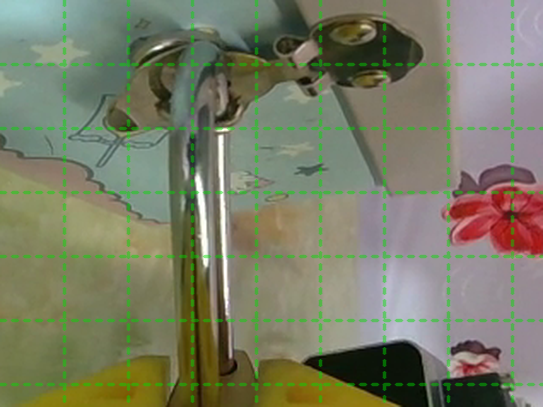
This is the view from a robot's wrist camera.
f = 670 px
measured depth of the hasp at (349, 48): 7.5 centimeters
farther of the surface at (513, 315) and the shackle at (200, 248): The surface at (513, 315)
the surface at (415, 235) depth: 68.0 centimeters
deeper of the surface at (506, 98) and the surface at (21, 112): The surface at (506, 98)
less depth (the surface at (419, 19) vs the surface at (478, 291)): The surface at (419, 19)
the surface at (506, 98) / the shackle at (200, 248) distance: 67.1 centimeters
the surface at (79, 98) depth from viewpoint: 9.0 centimeters
